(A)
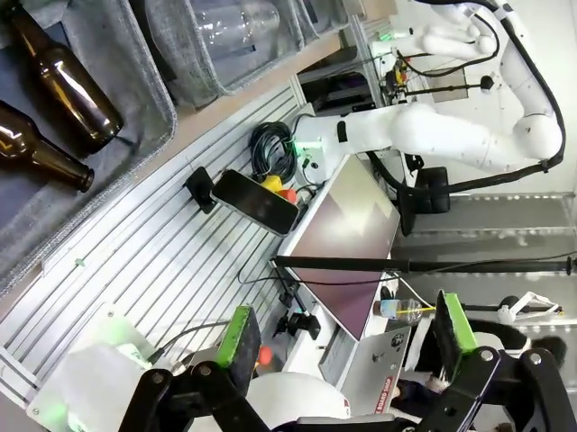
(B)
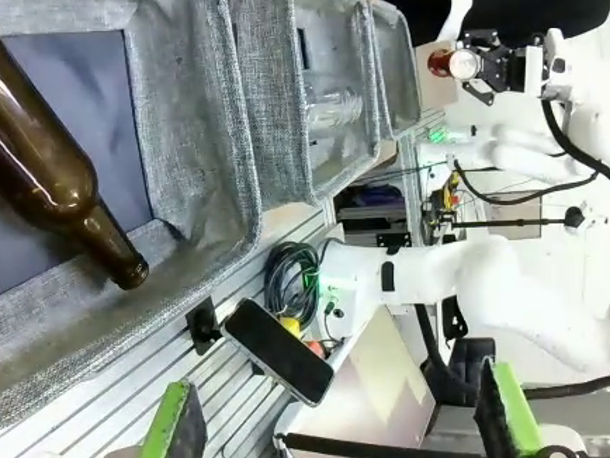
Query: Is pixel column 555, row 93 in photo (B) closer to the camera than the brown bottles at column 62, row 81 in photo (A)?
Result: No.
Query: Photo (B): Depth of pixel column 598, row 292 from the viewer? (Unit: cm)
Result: 318.0 centimeters.
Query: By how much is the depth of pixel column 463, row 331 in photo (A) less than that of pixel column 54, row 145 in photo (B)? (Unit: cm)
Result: 15.6 centimeters.
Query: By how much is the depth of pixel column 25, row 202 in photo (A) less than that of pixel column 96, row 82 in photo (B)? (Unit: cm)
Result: 9.6 centimeters.
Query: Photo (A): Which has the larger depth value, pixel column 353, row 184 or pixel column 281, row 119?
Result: Pixel column 353, row 184.
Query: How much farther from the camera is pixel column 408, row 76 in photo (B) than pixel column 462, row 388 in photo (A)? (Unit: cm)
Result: 89.3 centimeters.
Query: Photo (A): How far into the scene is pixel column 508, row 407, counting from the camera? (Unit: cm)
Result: 8.0 centimeters.
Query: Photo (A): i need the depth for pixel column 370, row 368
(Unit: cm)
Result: 91.6 centimeters.
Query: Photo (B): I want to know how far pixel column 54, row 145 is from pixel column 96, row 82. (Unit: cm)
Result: 10.3 centimeters.
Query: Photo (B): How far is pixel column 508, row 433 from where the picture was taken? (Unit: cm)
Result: 10.6 centimeters.
